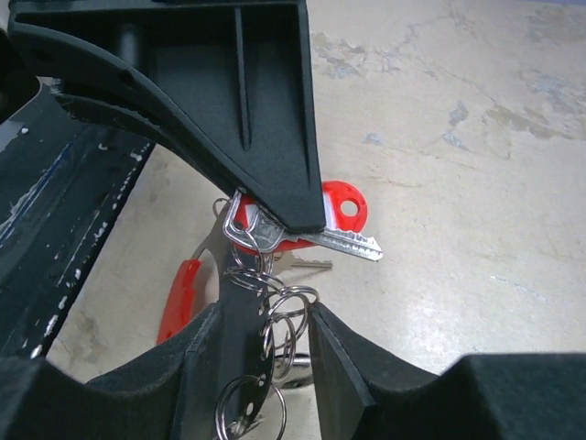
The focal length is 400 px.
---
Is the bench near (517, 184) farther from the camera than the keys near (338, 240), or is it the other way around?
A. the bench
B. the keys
A.
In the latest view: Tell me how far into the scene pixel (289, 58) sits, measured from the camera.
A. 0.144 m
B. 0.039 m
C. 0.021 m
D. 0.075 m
A.
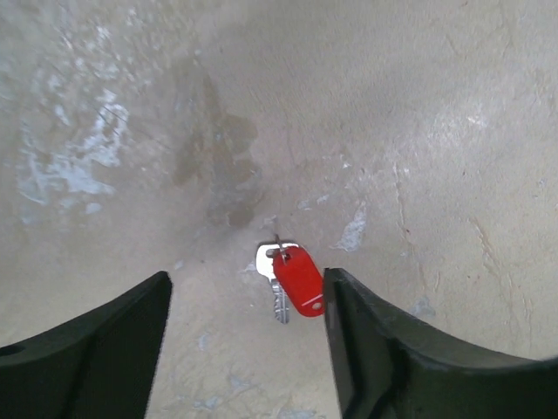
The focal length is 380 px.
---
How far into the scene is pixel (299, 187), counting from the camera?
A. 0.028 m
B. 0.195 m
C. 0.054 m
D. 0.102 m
B.
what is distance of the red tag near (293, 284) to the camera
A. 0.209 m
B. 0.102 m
A.
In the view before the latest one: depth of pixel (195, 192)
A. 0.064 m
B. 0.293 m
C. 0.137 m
B.
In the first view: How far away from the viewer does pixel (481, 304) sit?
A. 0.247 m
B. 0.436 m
A.
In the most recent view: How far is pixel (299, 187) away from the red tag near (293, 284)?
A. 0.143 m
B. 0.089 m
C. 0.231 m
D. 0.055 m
D.
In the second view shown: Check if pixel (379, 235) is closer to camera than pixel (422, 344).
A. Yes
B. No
B.
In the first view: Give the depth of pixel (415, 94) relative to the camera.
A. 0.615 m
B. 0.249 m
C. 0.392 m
C.
